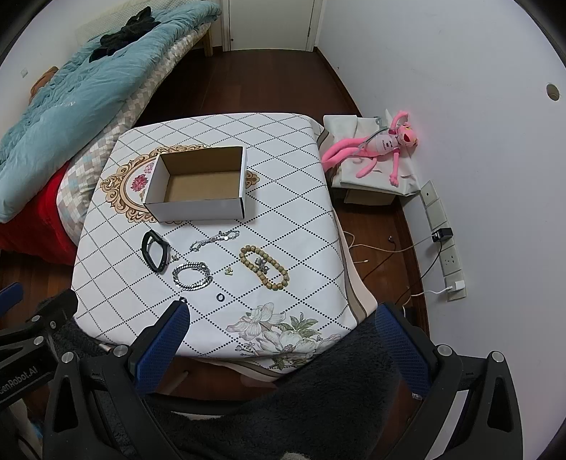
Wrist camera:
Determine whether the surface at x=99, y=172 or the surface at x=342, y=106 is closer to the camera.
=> surface at x=99, y=172
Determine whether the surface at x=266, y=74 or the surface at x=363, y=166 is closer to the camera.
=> surface at x=363, y=166
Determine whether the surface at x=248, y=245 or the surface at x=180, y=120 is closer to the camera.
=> surface at x=248, y=245
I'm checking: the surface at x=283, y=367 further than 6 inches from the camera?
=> yep
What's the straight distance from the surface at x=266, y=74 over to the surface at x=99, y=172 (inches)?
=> 59.7
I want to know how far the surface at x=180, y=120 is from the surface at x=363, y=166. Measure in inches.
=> 27.2
